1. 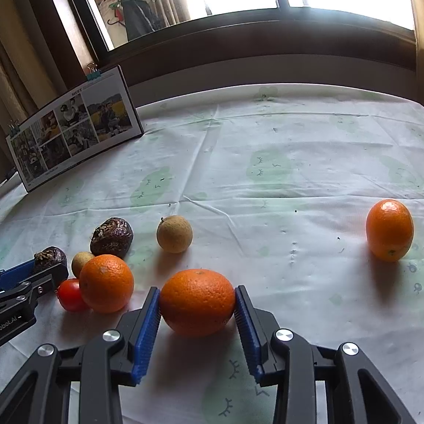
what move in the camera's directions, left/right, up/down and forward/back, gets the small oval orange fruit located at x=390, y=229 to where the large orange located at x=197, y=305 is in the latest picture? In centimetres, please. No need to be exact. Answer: 11 left, 4 down, 0 forward
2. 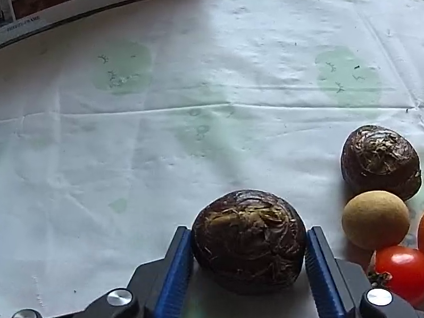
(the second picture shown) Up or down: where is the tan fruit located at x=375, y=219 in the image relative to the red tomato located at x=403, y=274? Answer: up
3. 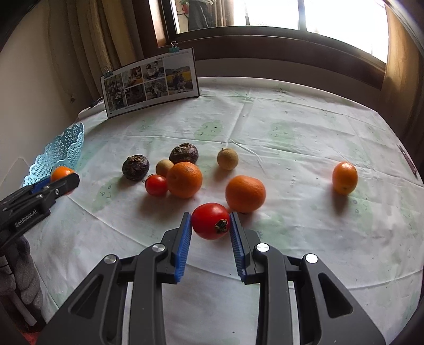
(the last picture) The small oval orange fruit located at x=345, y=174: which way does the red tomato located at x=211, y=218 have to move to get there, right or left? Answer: right
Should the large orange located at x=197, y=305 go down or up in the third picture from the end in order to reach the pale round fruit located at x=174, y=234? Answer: up
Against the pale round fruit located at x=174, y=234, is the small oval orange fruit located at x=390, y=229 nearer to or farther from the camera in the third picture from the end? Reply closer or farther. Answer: closer
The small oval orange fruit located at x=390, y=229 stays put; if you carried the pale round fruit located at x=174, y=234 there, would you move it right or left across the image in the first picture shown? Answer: right
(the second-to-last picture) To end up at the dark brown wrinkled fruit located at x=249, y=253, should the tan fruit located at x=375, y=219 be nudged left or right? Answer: left
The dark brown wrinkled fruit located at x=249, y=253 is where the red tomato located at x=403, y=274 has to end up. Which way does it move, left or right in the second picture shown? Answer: left
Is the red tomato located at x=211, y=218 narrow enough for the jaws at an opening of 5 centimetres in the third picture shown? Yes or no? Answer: yes
